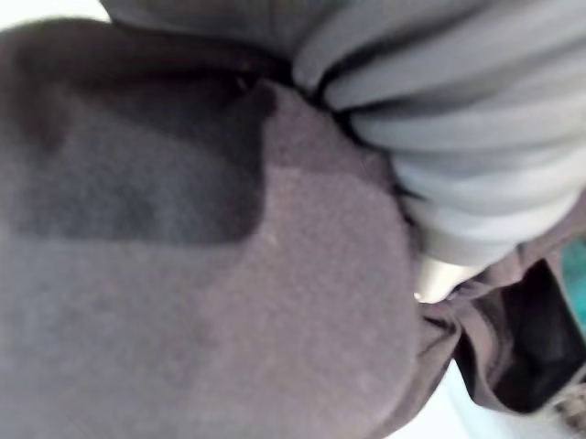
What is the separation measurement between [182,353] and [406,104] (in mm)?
75

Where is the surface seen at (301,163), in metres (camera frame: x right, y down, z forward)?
(0.001, -0.021, 0.080)

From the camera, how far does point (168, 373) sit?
0.068m

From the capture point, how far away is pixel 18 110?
0.065m

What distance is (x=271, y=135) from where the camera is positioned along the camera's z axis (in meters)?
0.077

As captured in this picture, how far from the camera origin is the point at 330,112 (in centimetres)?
7.9

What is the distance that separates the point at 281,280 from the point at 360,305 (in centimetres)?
2.3

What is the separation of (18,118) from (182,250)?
0.049m

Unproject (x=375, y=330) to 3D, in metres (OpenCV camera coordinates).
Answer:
(0.021, 0.025, 0.077)

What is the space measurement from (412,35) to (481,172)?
0.031m

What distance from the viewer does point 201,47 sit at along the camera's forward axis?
0.070 metres

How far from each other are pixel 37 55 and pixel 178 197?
4.6cm

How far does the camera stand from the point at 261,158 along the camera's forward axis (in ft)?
0.242

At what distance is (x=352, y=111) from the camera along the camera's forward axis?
0.076 metres

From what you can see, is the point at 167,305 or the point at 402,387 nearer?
the point at 167,305

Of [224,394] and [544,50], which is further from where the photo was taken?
[224,394]

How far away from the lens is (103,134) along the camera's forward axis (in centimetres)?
6.7

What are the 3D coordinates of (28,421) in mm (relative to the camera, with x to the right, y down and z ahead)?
(-63, 43, 66)

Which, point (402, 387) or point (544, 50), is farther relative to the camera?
point (402, 387)

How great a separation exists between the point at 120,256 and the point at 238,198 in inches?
1.11

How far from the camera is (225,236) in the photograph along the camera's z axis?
0.064 meters
